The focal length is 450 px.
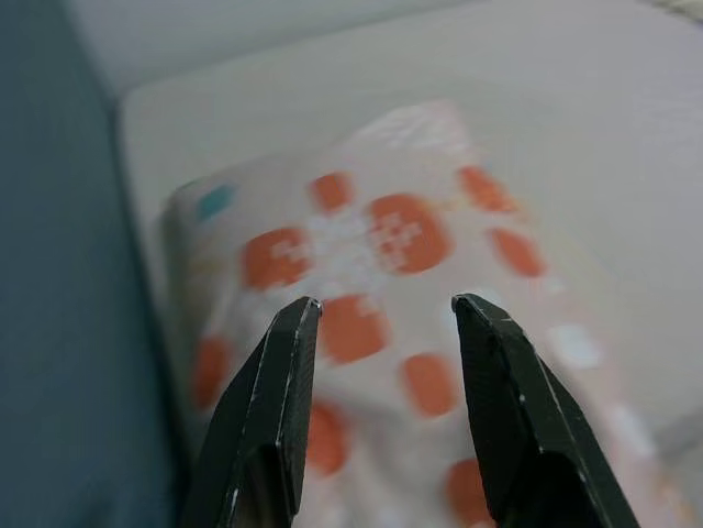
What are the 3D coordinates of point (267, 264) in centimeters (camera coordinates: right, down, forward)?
(-7.2, 0.1, 36.9)

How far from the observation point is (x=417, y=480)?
0.280 meters

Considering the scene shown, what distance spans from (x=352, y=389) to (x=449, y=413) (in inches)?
2.62

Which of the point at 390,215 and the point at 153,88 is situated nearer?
the point at 390,215

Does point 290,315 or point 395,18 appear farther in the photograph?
point 395,18

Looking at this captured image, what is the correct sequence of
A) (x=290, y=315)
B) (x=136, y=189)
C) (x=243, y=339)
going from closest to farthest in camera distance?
(x=290, y=315)
(x=243, y=339)
(x=136, y=189)

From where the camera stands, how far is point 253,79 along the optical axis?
0.790 metres

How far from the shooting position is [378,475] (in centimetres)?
28.2

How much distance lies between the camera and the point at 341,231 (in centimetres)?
38.6

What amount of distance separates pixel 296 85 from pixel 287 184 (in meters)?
0.417

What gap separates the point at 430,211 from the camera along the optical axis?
1.311 feet

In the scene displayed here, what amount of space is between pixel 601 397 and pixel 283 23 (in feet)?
2.623

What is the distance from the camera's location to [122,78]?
0.796 meters

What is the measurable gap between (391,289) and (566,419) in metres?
0.280

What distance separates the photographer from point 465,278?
0.357 m

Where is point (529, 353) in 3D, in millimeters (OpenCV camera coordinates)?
(32, 17, 83)

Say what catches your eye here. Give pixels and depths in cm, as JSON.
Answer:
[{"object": "pillow", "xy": [374, 237], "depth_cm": 38.2}]

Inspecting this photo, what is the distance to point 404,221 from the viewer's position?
39.2 cm
